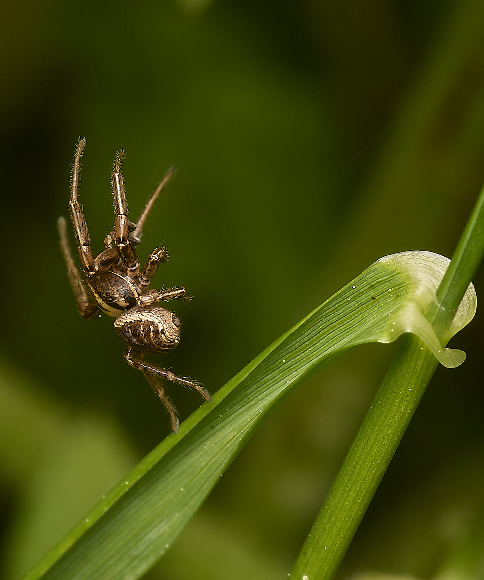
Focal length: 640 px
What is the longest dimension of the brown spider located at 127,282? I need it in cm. Approx. 1.5 cm
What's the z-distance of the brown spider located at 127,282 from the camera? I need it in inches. Approx. 1.3 in
